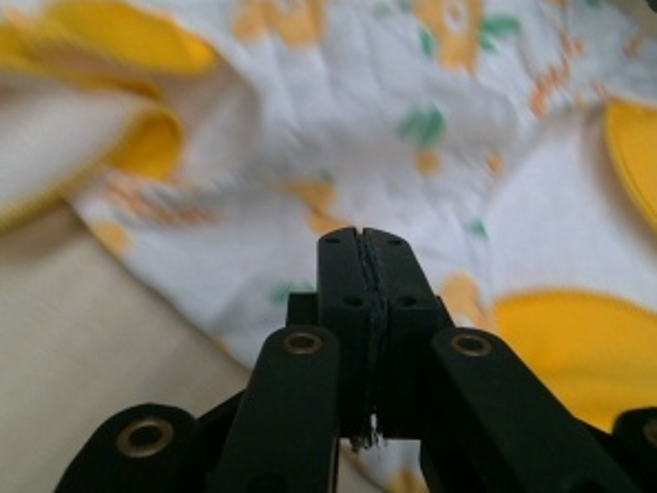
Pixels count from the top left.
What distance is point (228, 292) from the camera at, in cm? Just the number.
9.9
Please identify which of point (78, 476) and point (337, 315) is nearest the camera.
point (78, 476)
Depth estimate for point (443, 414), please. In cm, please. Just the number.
6.7
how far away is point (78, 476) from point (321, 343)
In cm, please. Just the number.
3.3
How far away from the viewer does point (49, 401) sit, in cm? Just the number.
10.8
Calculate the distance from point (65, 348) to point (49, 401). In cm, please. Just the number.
1.2
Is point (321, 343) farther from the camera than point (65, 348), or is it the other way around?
point (65, 348)
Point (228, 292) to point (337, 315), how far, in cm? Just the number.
3.2
